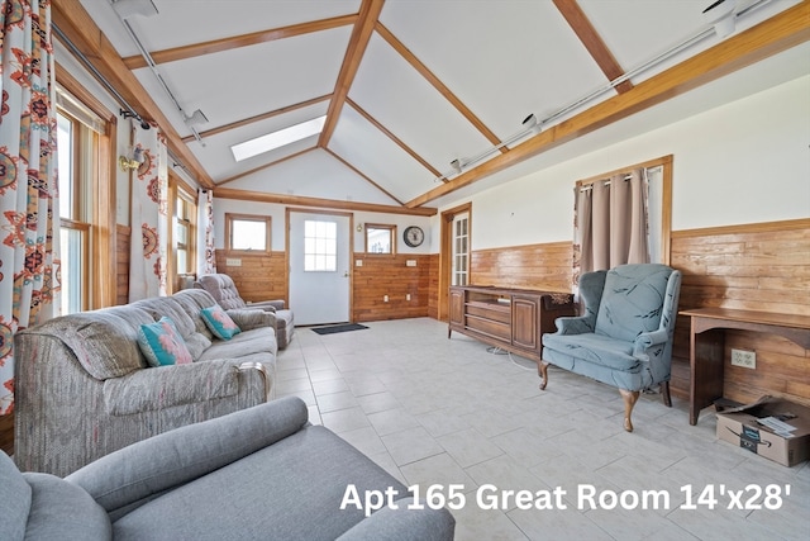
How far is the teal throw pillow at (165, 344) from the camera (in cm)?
166.2
